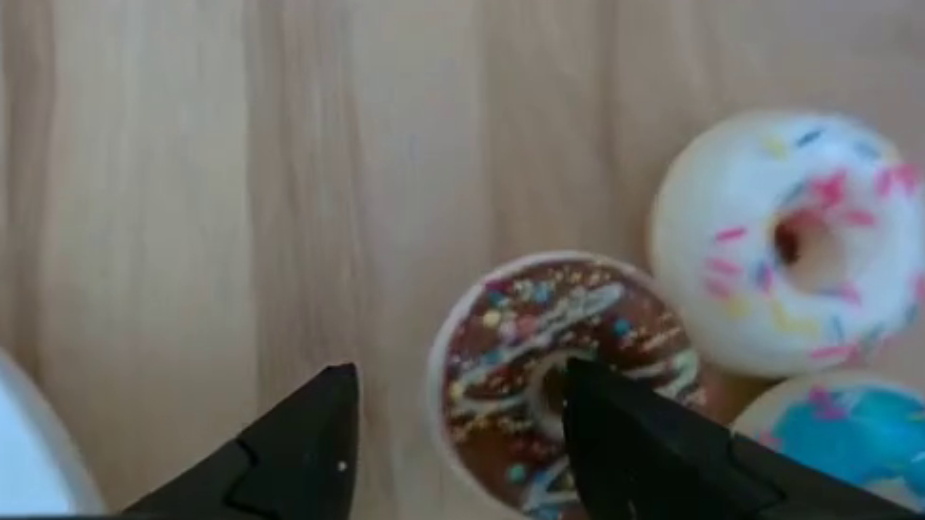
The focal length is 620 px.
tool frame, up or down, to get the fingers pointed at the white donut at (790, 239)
up
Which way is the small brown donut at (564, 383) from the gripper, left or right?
right
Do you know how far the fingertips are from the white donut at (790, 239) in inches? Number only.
2.6
